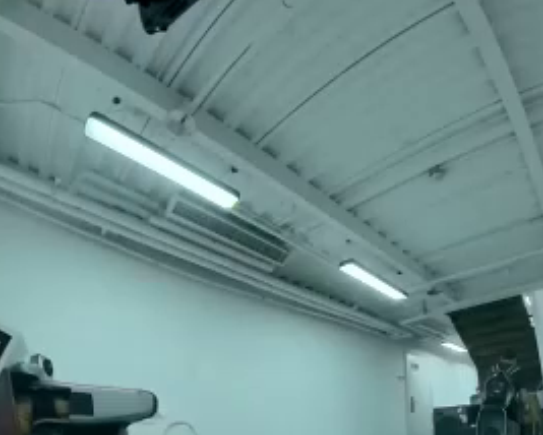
Point (x=487, y=139) appears at a camera distance of 192 cm.
Comparing point (x=182, y=74) with point (x=401, y=295), the nearer to the camera is point (x=182, y=74).
Point (x=194, y=74) sits 213 cm from the camera.
Measured in 3D, the distance from point (x=385, y=200) to point (x=401, y=295) is 147 cm.
Measured from the camera, point (x=302, y=185) is 267 cm away.
The camera sees point (x=385, y=200) at a depth of 275 cm.
Relative to the camera, point (x=302, y=373) sits at a depth of 384 cm.
